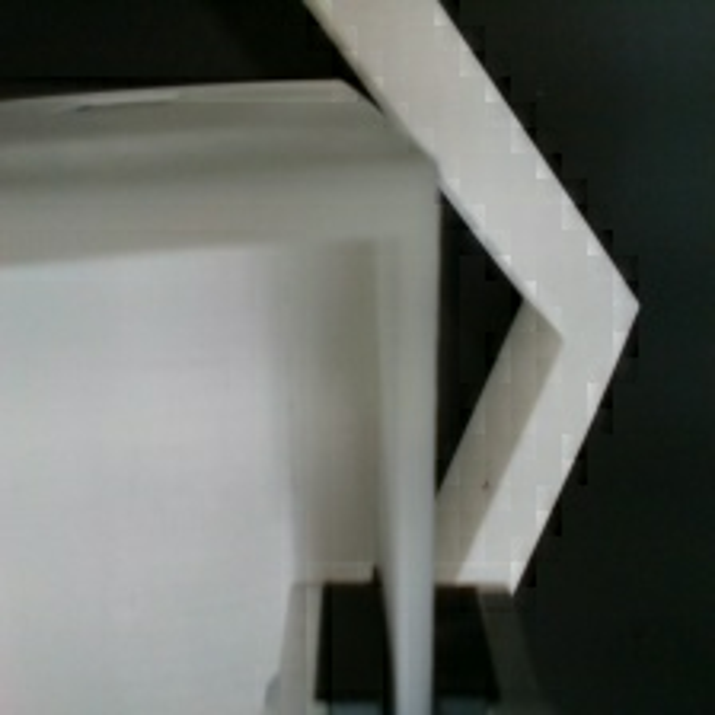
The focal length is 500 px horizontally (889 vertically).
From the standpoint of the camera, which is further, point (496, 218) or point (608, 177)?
point (608, 177)

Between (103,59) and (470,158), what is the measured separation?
114 mm

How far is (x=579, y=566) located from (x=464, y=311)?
86 mm

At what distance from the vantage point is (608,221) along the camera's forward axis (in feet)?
0.627

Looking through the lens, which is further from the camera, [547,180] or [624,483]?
[624,483]

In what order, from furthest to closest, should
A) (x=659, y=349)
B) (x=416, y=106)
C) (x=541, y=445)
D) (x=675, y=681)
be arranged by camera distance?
1. (x=675, y=681)
2. (x=659, y=349)
3. (x=541, y=445)
4. (x=416, y=106)

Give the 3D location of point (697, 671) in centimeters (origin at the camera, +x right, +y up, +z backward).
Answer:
(15.9, -8.6, -23.9)

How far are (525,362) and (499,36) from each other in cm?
6.4

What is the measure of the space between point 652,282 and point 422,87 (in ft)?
0.371

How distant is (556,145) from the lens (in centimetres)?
18.3

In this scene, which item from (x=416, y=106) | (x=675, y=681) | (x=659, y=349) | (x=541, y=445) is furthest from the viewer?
(x=675, y=681)

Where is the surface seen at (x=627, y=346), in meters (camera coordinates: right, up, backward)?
(0.105, 0.001, -0.201)

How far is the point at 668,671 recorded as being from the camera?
23.6 centimetres

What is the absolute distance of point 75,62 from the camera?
0.507 feet

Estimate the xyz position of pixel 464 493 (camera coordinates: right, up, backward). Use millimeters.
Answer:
(38, -30, -187)

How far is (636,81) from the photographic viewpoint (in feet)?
0.604

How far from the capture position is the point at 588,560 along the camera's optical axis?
21.6 centimetres

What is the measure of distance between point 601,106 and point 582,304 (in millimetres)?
47

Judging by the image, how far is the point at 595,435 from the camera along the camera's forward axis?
0.676ft

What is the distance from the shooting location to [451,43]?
145 millimetres

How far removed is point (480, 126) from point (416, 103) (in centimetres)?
2.0

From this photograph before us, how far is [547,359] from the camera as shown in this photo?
17.2cm
